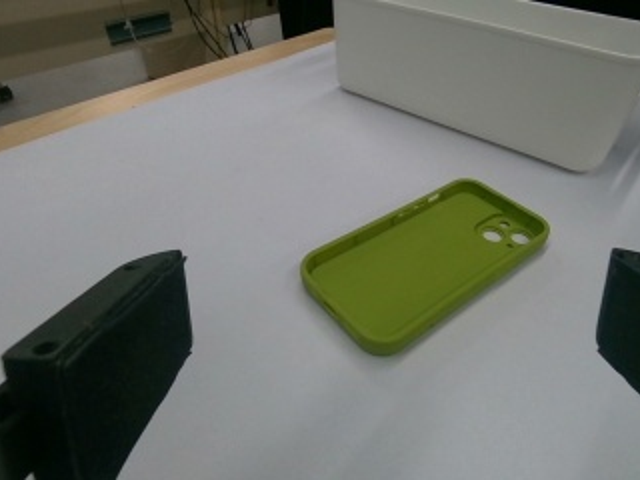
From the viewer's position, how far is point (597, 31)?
0.341m

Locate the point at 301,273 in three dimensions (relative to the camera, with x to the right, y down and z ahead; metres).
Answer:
(-0.010, 0.018, 0.243)

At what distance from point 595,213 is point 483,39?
6.05 inches

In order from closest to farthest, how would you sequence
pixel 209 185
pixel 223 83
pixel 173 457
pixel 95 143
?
pixel 173 457 → pixel 209 185 → pixel 95 143 → pixel 223 83

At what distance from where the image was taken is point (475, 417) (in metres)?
0.187

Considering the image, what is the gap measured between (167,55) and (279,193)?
176.8cm

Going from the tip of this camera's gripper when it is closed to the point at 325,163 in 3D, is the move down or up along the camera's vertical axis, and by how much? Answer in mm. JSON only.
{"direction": "up", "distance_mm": 69}

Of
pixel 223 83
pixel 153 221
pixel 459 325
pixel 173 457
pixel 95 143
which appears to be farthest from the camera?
pixel 223 83

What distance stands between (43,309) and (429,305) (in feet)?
0.678

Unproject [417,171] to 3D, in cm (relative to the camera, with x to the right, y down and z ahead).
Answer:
(7.7, -5.4, 33.7)

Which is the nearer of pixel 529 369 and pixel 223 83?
pixel 529 369

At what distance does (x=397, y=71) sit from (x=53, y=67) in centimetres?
129.8

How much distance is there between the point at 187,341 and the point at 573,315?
8.50 inches

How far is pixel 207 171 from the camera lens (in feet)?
1.116

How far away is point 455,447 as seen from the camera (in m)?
0.178

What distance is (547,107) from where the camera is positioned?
1.033 feet

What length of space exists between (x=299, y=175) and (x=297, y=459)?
0.210m

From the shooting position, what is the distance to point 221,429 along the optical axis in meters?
0.187

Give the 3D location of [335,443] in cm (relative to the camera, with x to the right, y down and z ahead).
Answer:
(0.7, 8.5, 18.1)

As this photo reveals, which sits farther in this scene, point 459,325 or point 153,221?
point 153,221

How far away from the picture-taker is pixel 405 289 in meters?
0.243

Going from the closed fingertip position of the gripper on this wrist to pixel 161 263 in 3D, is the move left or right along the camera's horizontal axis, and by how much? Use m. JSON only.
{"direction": "left", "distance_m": 0.047}

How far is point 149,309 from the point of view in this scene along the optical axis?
0.252ft

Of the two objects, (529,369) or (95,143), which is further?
(95,143)

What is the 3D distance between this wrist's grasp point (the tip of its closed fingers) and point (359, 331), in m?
0.105

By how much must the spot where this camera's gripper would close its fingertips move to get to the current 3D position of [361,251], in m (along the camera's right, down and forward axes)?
(0.008, -0.001, 0.155)

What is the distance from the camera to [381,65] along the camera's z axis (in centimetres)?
39.6
